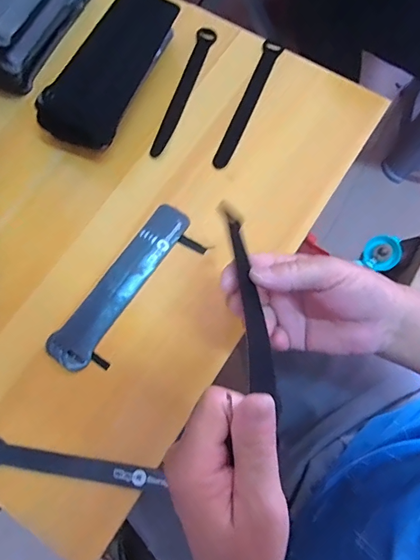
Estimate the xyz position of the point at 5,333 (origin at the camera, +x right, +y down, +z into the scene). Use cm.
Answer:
(-21.2, 5.6, 43.1)

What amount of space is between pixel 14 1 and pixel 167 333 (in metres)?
0.401

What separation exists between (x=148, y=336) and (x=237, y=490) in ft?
0.751

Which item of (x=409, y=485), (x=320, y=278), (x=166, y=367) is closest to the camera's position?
(x=320, y=278)

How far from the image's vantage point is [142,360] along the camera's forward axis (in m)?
0.426

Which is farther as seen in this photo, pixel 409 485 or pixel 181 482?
pixel 409 485

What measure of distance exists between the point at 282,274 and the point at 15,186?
36.0cm

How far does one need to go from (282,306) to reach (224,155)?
0.226 m

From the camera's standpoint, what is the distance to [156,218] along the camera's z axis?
0.465 meters

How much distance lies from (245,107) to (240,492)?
44.1 cm

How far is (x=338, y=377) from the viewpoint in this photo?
493 mm

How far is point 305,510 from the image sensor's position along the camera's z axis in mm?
423

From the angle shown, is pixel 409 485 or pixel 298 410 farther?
pixel 298 410

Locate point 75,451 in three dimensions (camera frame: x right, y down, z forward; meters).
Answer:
(-0.129, 0.165, 0.398)

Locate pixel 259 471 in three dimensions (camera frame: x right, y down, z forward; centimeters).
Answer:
(2.7, 10.3, 22.1)

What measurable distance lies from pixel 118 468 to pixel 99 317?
0.490 ft

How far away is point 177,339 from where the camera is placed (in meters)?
0.430

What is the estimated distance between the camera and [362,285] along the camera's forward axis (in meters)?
0.297

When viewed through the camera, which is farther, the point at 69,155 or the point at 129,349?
the point at 69,155

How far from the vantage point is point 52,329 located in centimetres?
43.4

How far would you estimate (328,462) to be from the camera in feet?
1.447

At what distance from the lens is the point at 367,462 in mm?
390

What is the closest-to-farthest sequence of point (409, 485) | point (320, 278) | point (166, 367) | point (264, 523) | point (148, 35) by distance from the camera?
1. point (264, 523)
2. point (320, 278)
3. point (409, 485)
4. point (166, 367)
5. point (148, 35)
